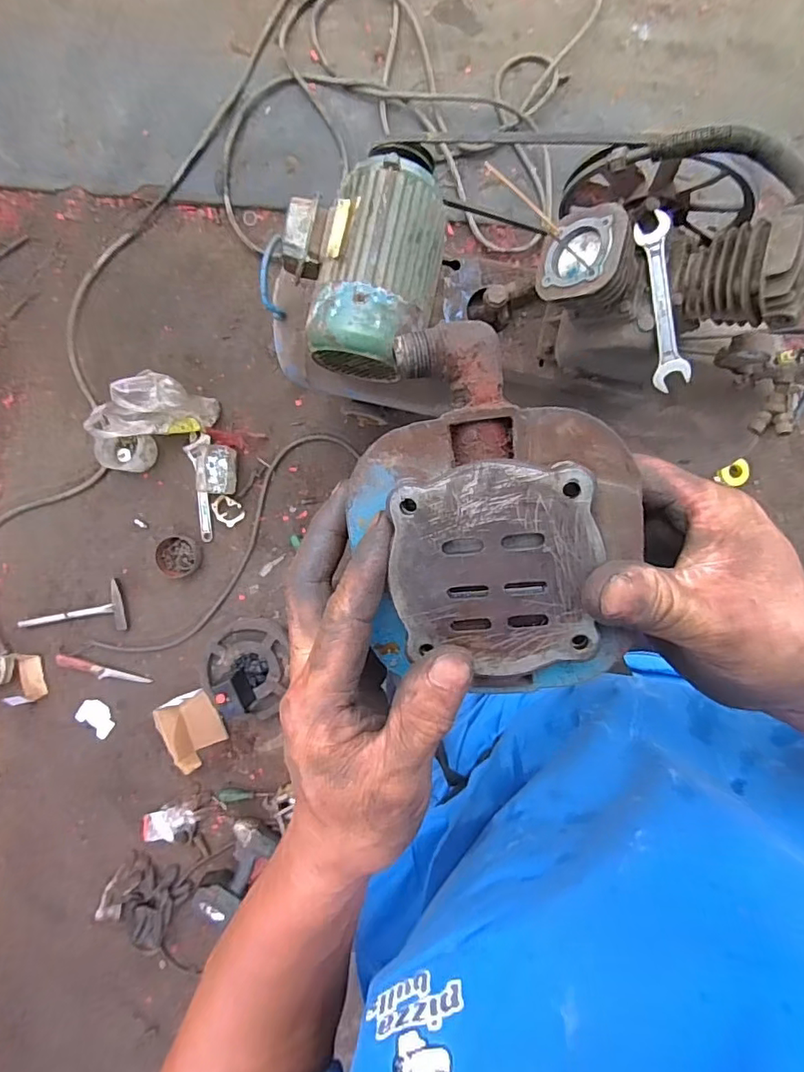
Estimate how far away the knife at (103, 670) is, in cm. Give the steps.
Opposite edges: (55, 657), (149, 684)
Actual size across the view: about 25.1 cm
Apparent size = sqrt((149 - 55)^2 + (684 - 657)^2) = 98 px
Focal length: about 520 px
Depth = focal length * actual size / apparent size = 520 * 25.1 / 98 = 133.2 cm
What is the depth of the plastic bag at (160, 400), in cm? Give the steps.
Opposite edges: (85, 420), (220, 413)
Actual size across the view: about 32.1 cm
Apparent size = sqrt((220 - 85)^2 + (420 - 413)^2) = 135 px
Depth = focal length * actual size / apparent size = 520 * 32.1 / 135 = 123.6 cm
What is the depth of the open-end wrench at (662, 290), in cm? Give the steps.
Opposite edges: (645, 221), (667, 392)
Actual size across the view: about 22.8 cm
Apparent size = sqrt((667 - 645)^2 + (392 - 221)^2) = 172 px
Depth = focal length * actual size / apparent size = 520 * 22.8 / 172 = 68.9 cm
